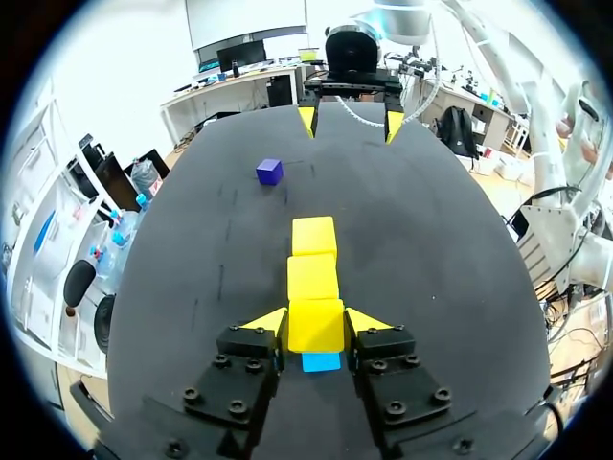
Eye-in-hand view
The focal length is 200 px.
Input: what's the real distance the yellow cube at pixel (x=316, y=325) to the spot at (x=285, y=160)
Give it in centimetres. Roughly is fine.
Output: 32
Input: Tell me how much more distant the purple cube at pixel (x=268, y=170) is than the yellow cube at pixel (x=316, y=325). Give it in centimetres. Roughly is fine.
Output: 19
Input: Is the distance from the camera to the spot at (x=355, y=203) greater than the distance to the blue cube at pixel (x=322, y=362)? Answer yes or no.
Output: Yes.
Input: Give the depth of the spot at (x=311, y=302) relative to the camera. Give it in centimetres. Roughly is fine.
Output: 11
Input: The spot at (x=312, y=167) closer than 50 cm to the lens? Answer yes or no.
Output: Yes.
